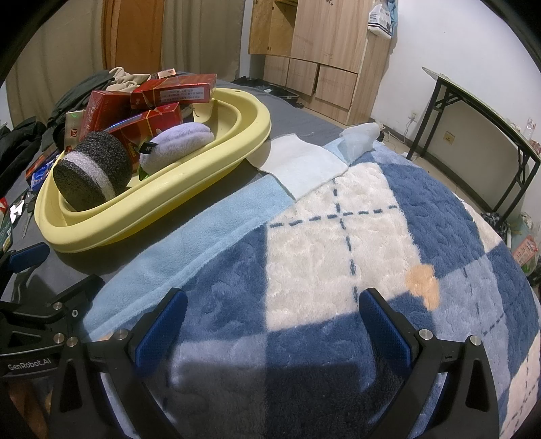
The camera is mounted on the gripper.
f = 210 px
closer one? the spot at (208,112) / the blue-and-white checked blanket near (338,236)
That would be the blue-and-white checked blanket near (338,236).
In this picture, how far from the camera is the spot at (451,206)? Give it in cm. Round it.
Roughly 14 cm from the viewpoint.
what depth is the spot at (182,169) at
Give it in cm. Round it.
It's roughly 13 cm from the lens.
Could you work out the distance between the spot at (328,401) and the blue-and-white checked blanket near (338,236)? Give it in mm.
It comes to 93 mm.
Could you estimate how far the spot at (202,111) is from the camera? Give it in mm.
I'd estimate 231 mm.
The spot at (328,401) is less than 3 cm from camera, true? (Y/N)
N.
